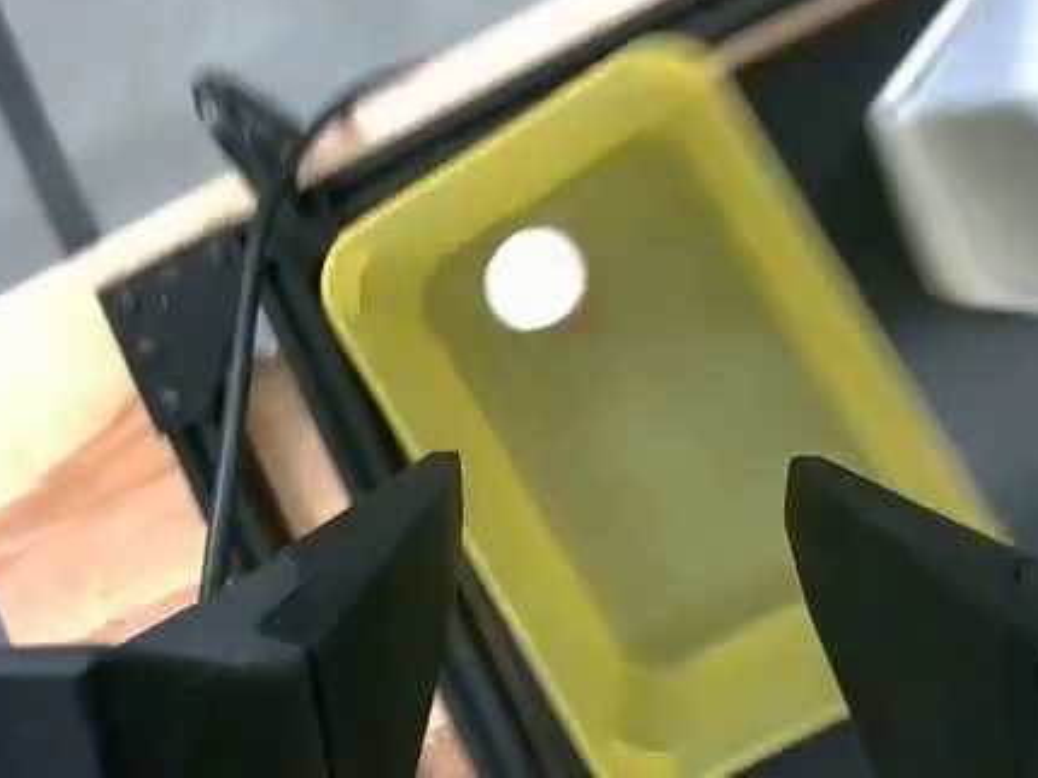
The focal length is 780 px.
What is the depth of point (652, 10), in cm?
29.0
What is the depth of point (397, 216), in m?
0.25
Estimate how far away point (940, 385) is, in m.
0.29
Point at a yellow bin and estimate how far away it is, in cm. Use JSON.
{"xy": [602, 320], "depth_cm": 30.5}
